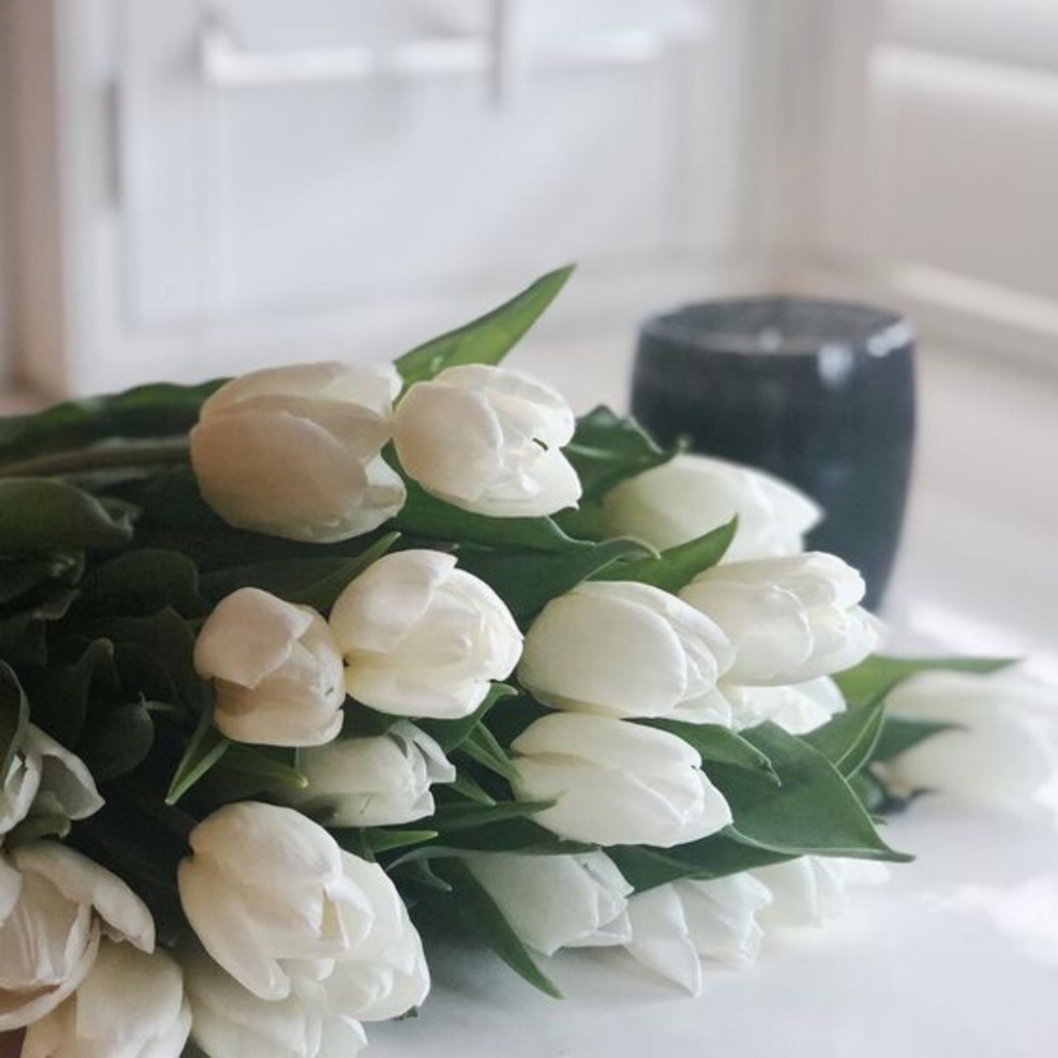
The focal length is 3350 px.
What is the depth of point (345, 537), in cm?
87.4
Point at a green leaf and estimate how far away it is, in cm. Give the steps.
Location: (300, 577)
Edge pixels: (205, 589), (395, 542)
Size in the image = √((395 − 205)² + (589 − 542)²) = 196 px
Actual size ≈ 5.1 cm
Depth = focal length × actual size ÷ size in the image = 3350 × 5.1 ÷ 196 = 87.2 cm
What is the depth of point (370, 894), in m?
0.82
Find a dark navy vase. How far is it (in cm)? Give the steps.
Location: (795, 407)
Edge pixels: (659, 314), (907, 488)
Size in the image = √((907 − 659)² + (488 − 314)²) = 303 px
Actual size ≈ 10.6 cm
Depth = focal length × actual size ÷ size in the image = 3350 × 10.6 ÷ 303 = 117.2 cm
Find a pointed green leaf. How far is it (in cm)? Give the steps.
Location: (798, 802)
Edge pixels: (713, 764), (906, 860)
Size in the image = √((906 − 713)² + (860 − 764)²) = 216 px
Actual size ≈ 5.7 cm
Depth = focal length × actual size ÷ size in the image = 3350 × 5.7 ÷ 216 = 88.4 cm
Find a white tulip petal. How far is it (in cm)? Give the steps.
Location: (663, 937)
Edge pixels: (643, 893), (692, 995)
Size in the image = √((692 − 643)² + (995 − 893)²) = 113 px
Actual size ≈ 3.1 cm
Depth = focal length × actual size ÷ size in the image = 3350 × 3.1 ÷ 113 = 91.9 cm
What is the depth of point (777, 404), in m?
1.17
